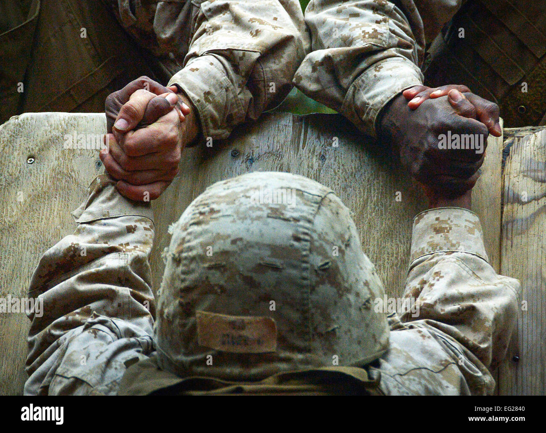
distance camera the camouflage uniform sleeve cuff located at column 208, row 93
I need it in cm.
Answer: about 134.9 cm
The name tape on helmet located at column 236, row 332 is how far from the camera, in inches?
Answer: about 36.2 in
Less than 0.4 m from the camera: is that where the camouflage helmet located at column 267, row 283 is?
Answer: no
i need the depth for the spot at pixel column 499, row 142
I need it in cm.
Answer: about 134.7 cm
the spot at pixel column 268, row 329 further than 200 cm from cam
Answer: no
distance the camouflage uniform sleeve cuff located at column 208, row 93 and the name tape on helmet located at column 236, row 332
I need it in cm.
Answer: about 52.6 cm
